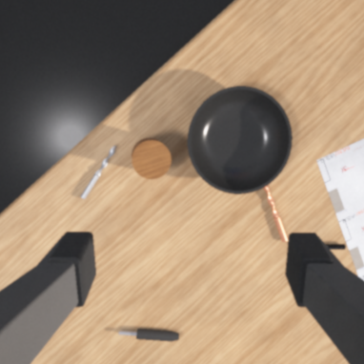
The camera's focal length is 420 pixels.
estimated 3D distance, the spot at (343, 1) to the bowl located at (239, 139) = 6.4 inches
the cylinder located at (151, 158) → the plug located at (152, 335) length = 7.1 inches
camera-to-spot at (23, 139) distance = 50.8 inches
